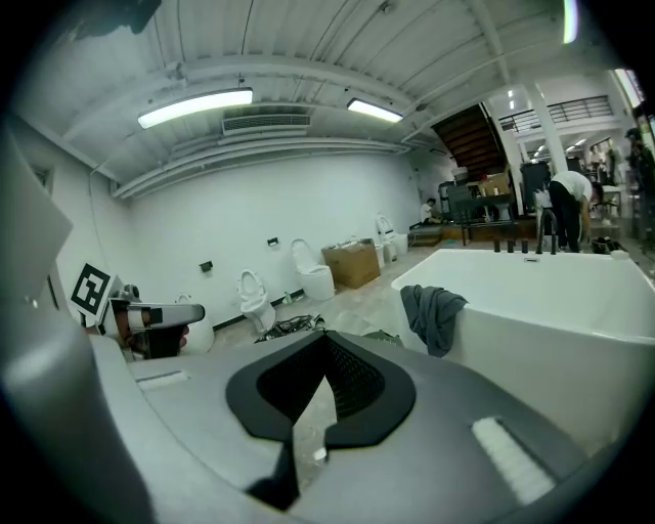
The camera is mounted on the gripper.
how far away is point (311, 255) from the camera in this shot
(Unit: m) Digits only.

2.57

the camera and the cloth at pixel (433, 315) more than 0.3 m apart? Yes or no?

yes

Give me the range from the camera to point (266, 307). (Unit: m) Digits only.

1.92

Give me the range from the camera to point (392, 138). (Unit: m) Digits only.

3.18

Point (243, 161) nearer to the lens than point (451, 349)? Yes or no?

no

